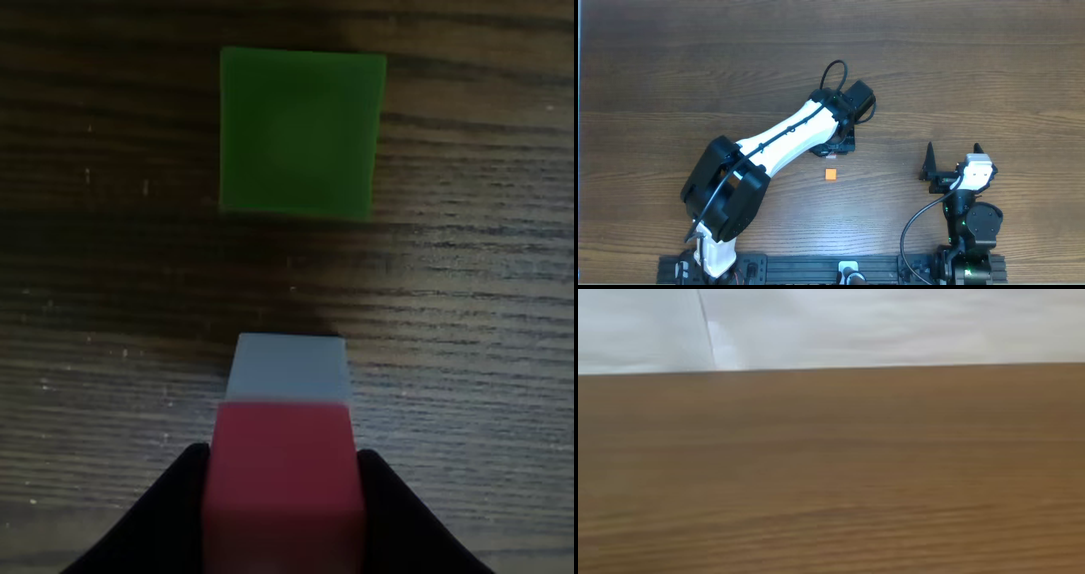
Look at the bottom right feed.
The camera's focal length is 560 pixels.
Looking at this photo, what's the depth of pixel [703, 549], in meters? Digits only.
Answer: 0.393
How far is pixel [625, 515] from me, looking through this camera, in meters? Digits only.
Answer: 0.438
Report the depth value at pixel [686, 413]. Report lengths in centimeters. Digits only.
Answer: 57.9
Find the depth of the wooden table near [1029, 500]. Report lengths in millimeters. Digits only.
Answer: 397
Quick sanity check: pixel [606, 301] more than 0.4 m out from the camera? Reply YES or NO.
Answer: YES.
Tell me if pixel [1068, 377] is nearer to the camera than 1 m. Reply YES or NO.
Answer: YES.
